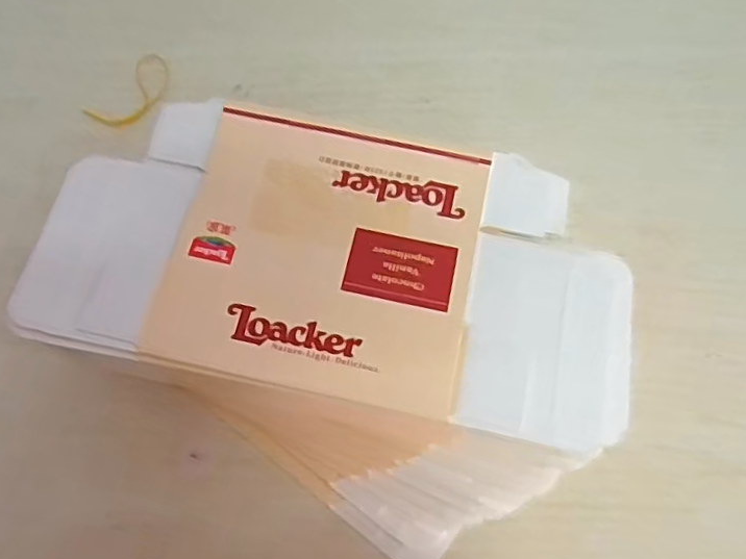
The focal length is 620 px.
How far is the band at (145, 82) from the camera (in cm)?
30.7
